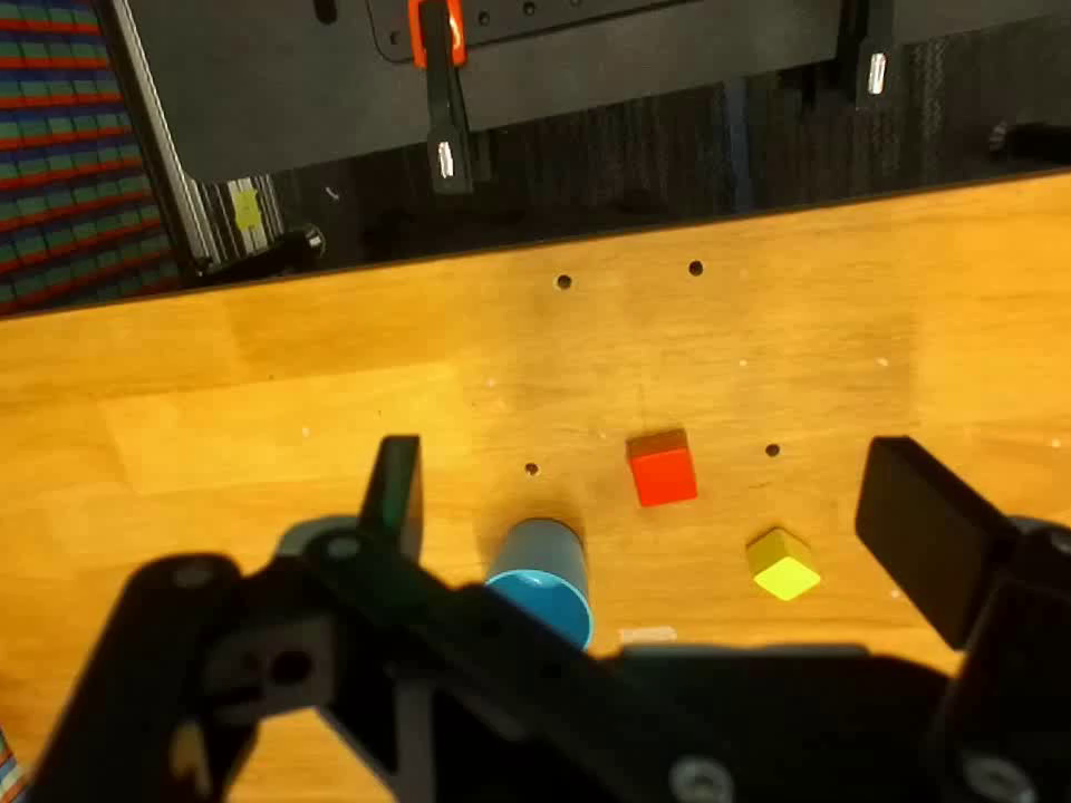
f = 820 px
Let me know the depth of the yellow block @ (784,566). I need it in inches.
approximately 20.9 in

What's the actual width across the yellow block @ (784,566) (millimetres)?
approximately 41 mm

